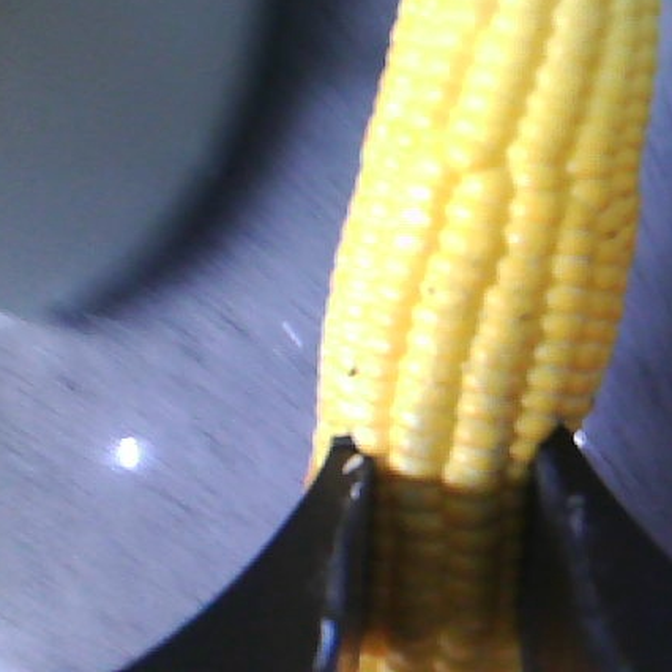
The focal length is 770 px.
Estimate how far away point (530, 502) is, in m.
0.096
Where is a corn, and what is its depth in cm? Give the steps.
Location: (489, 238)
Edges: (337, 261), (619, 316)
Size in pixels = √((619 − 337)² + (316 − 261)²) = 287 px
Real size ≈ 3.9 cm
Depth = focal length × real size ÷ size in pixels = 770 × 3.9 ÷ 287 = 10.5 cm
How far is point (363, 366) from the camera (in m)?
0.100
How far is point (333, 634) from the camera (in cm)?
6.8
